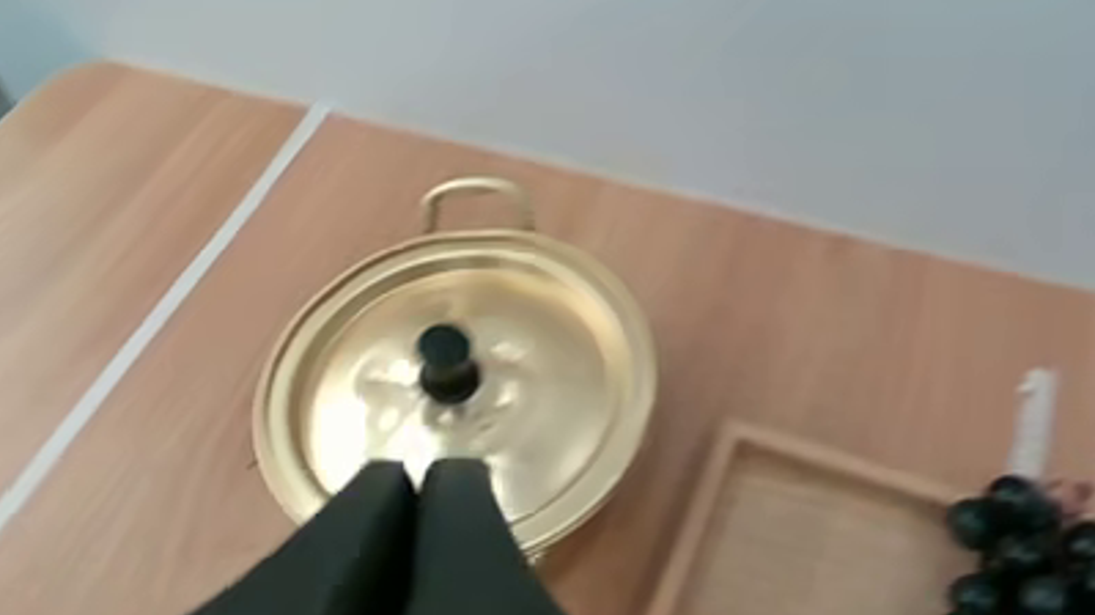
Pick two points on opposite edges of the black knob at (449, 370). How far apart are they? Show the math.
Actual size ≈ 3.2 cm
Edges: (445, 324), (452, 400)
Apparent size = sqrt((452 - 445)^2 + (400 - 324)^2) = 76 px
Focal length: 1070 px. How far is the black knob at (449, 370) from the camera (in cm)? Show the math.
Depth = focal length * actual size / apparent size = 1070 * 3.2 / 76 = 45.1 cm
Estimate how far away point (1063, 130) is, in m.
0.47
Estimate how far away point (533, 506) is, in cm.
41.0
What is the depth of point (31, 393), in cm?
56.4
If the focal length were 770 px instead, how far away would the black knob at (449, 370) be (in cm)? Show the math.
Depth = focal length * actual size / apparent size = 770 * 3.2 / 76 = 32.4 cm
